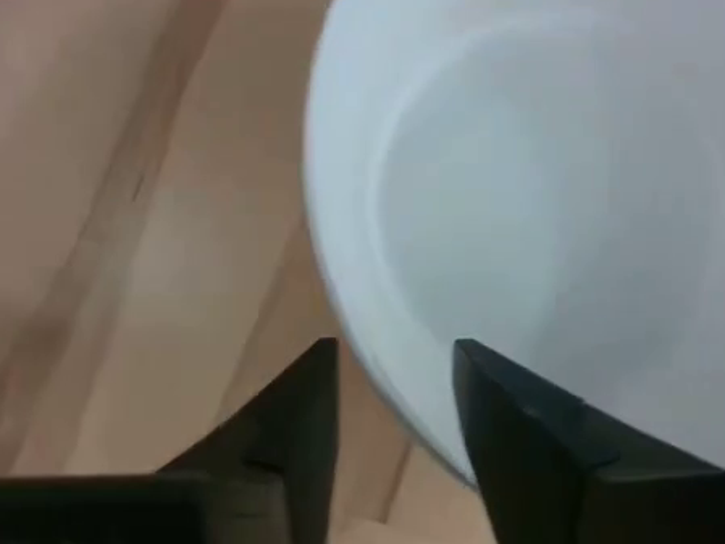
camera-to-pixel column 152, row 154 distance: 0.15 m
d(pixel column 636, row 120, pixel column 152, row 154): 0.16 m
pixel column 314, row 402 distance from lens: 0.07 m
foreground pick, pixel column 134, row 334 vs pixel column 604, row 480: Pixel column 604, row 480
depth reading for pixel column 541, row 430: 0.07 m
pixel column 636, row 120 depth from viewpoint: 0.18 m
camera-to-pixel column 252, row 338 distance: 0.15 m
